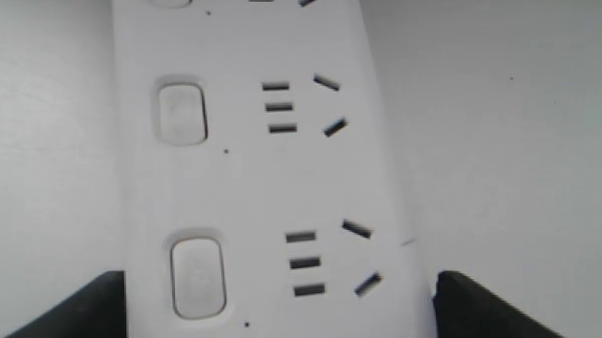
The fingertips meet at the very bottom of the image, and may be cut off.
I want to touch the strip at (272,178). How should I move, in my own frame (cm)? Reply in plain English. -> The move is 0.3 centimetres left, 3.4 centimetres up and 1.2 centimetres forward.
